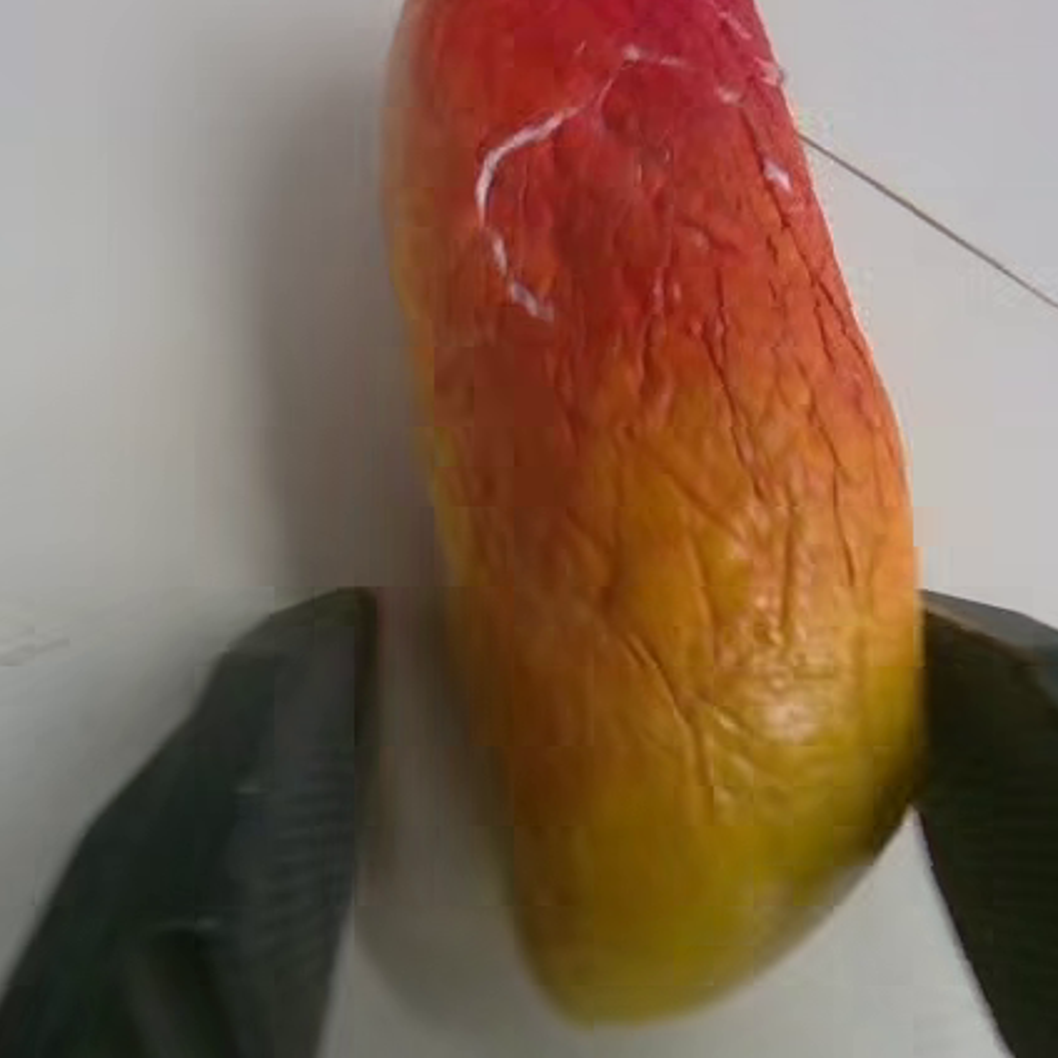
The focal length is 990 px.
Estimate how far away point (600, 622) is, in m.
0.070
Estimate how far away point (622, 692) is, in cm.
7.0
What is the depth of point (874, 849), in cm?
7.6
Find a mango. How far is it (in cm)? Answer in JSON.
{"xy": [650, 482], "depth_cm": 7.1}
